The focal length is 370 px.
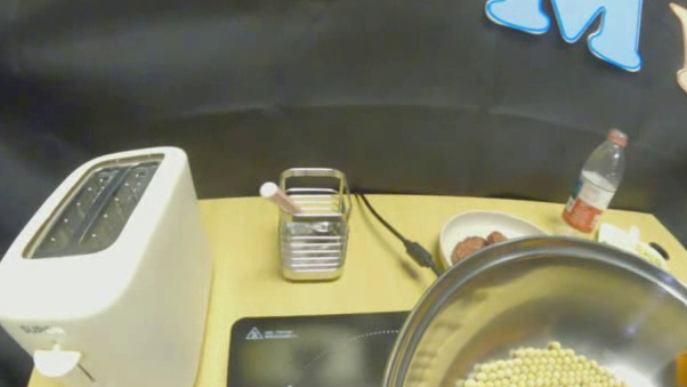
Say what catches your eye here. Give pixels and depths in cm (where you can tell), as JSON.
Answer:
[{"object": "small wire-mesh metal holder", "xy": [312, 233]}, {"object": "boxy white two-slot toaster", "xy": [107, 284], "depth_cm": 17.7}]

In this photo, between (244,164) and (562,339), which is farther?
(244,164)

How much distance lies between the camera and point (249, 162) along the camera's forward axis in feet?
1.74

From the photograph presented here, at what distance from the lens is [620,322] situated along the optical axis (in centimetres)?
20.0

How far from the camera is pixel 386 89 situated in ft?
1.65

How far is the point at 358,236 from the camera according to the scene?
500mm

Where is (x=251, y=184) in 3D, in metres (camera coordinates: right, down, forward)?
(-0.140, -0.020, 0.554)

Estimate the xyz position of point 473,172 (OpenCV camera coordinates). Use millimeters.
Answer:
(221, -49, 604)

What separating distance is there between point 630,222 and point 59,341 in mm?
957

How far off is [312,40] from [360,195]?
0.28m

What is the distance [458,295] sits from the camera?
17.6 cm

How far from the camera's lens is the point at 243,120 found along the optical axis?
489 mm

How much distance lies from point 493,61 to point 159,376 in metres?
0.61

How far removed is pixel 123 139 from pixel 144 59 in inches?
5.46

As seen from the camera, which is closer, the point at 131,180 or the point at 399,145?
the point at 131,180

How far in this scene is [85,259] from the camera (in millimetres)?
192

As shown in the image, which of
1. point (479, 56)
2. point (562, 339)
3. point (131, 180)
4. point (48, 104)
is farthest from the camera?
point (479, 56)

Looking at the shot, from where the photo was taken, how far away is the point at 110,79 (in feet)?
1.30
